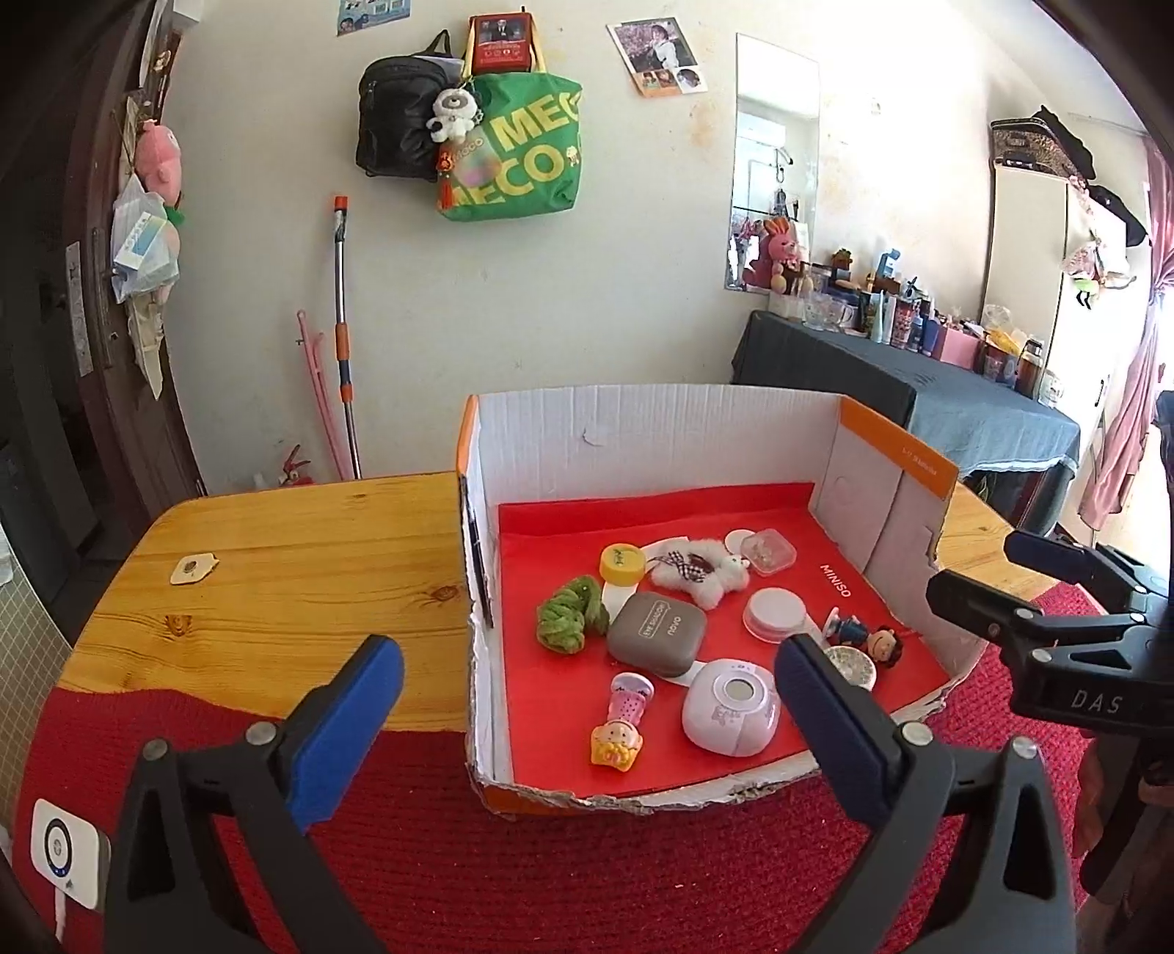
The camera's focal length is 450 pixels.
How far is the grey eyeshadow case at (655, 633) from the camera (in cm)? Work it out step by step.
True size: about 4.8 cm
Edges: (615, 619), (699, 648)
Size in the image = sqrt((699 - 615)^2 + (648 - 619)^2) = 89 px
Distance from the camera = focal length * true size / size in the image = 450 * 4.8 / 89 = 24.3 cm
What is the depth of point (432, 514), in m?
0.360
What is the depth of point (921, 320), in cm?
103.3
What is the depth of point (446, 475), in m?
0.414
